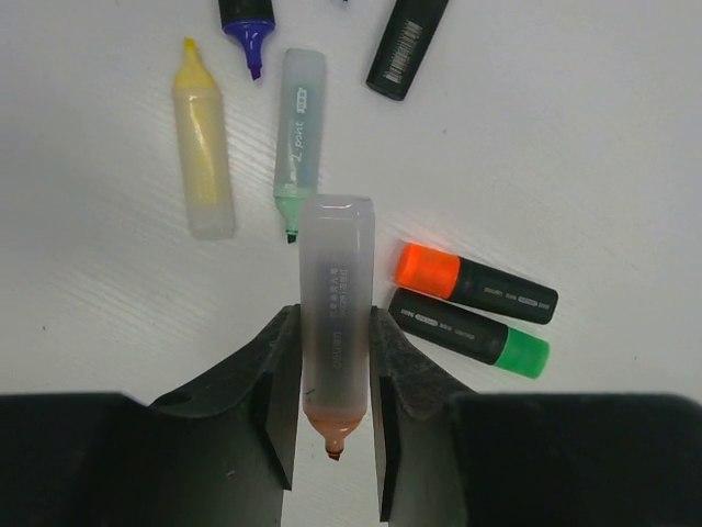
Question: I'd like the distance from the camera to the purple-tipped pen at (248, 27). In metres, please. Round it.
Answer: Approximately 0.22 m

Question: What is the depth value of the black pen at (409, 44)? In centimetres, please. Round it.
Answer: Approximately 23 cm

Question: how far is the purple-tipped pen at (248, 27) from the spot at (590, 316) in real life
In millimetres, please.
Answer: Approximately 271 mm

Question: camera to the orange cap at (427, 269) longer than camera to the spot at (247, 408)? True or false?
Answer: True

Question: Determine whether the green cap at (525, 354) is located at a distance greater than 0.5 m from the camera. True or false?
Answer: False

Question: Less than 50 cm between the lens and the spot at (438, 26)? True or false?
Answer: True

